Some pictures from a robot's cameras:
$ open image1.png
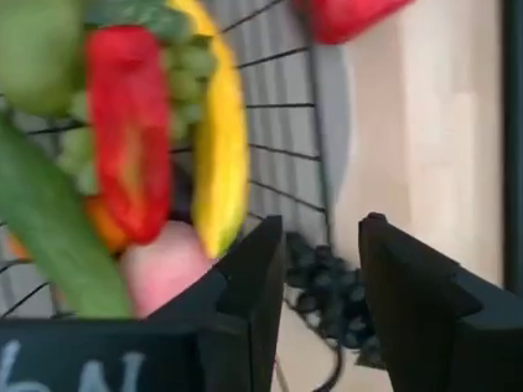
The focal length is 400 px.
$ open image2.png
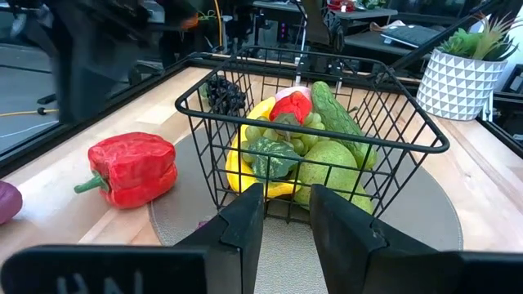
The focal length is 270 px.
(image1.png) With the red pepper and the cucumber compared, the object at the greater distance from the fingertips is the cucumber.
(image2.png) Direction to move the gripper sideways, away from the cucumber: left.
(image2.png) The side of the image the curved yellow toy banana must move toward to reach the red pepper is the left.
